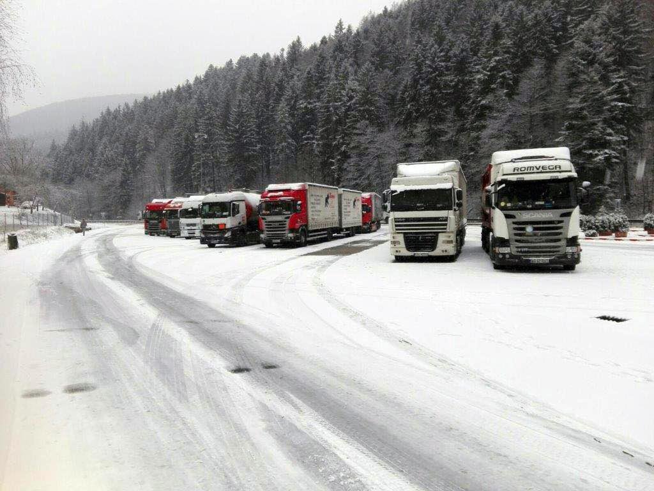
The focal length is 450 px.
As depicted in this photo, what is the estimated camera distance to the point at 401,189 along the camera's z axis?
16.3 m

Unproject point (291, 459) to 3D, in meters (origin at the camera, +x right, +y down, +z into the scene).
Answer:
(-0.25, 1.52, 3.15)

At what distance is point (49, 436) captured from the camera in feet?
11.5

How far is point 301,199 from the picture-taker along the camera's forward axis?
80.0 ft

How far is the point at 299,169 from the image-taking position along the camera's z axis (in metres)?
72.9

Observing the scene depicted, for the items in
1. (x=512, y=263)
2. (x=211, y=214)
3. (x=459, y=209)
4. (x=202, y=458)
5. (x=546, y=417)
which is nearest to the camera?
(x=202, y=458)

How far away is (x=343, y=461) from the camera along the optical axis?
3135 mm

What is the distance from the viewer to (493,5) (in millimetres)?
73000

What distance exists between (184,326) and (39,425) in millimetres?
3596

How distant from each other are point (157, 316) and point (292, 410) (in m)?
4.87

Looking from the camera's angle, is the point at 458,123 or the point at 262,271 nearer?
the point at 262,271

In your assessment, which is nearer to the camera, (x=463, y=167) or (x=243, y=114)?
(x=463, y=167)

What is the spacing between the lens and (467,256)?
18.6 metres

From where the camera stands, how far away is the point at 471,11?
78688 millimetres

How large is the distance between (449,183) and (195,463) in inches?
573

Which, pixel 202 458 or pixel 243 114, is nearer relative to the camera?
pixel 202 458

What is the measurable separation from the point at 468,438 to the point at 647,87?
177 ft

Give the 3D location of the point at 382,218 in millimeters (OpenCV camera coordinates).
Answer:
(7083, -3440, 56406)

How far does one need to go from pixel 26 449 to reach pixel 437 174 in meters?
15.5

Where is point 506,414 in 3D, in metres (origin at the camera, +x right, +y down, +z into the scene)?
(1.57, 1.48, 3.89)

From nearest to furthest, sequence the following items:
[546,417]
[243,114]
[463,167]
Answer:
[546,417] → [463,167] → [243,114]

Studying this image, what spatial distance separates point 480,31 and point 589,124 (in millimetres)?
30768

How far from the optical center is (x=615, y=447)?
329 cm
